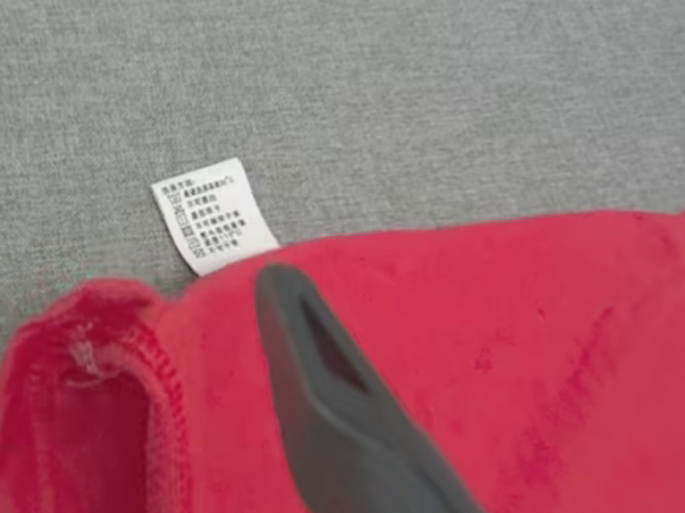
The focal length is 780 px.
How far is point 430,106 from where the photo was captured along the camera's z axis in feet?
0.781

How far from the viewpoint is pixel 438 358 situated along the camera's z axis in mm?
211

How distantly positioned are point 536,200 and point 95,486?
0.150 metres

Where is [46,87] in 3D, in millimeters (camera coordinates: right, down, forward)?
(-75, -44, 189)

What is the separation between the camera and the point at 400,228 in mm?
220

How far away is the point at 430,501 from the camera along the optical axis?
0.244 feet

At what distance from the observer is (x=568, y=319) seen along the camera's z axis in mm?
233

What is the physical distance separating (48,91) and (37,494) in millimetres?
100

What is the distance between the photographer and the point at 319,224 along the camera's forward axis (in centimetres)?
21.0

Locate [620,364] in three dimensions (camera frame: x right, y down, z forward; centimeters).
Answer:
(7.2, 2.9, 23.5)

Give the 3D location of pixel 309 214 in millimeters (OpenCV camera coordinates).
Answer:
(-9, -11, 210)

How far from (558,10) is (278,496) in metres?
0.183

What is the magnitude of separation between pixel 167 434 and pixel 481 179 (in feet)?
0.415

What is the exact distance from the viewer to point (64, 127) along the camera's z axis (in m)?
0.187

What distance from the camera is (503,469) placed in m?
0.210

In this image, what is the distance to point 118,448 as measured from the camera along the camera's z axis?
0.533 feet
